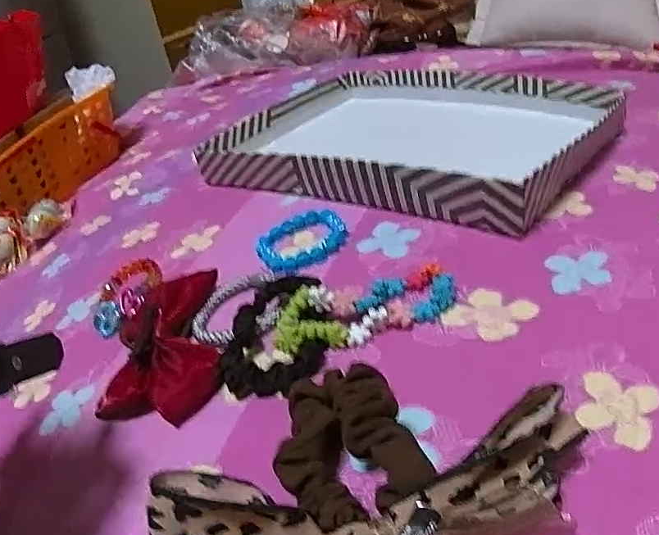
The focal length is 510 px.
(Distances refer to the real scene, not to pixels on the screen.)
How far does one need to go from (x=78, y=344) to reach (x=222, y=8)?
4.560 feet

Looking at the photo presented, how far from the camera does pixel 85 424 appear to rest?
25.3cm

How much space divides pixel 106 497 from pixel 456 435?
0.541 feet

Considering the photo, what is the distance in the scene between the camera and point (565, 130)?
16.00 inches

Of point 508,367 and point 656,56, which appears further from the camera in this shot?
point 656,56

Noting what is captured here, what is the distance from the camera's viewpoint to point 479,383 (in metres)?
0.200

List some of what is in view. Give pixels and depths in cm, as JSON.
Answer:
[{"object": "striped cardboard tray", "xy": [520, 196], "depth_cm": 26.9}]

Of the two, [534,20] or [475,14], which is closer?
[534,20]

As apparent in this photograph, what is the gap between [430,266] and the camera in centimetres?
26.3

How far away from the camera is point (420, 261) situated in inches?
11.22

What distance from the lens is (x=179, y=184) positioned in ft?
1.723

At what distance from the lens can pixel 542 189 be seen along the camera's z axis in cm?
28.4

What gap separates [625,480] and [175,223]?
0.399m

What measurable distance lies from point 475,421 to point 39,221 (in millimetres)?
545

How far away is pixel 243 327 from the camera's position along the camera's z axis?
0.840ft

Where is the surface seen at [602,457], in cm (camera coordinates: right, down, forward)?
(9.8, 6.6, 15.4)

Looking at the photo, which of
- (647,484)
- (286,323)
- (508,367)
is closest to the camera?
(647,484)

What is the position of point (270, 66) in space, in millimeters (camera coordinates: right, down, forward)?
(-140, -435, 1027)
